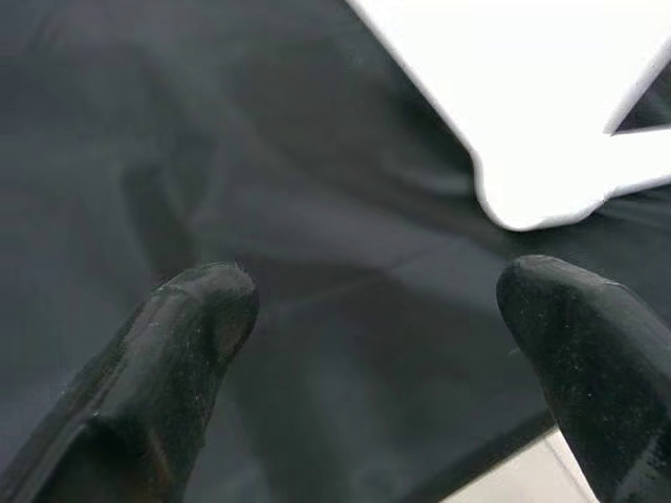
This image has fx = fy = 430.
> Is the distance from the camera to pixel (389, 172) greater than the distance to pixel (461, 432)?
Yes.
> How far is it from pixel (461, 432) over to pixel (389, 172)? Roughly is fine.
I get 14 centimeters.
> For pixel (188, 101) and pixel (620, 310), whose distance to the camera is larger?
Pixel (188, 101) is more distant.
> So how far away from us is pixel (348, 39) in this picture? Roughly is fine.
It's roughly 33 centimeters from the lens.
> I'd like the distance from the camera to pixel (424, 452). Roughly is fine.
Around 17 centimeters.
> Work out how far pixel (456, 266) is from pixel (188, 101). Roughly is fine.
I'd say 19 centimeters.
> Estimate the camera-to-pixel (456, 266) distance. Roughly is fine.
About 21 centimeters from the camera.
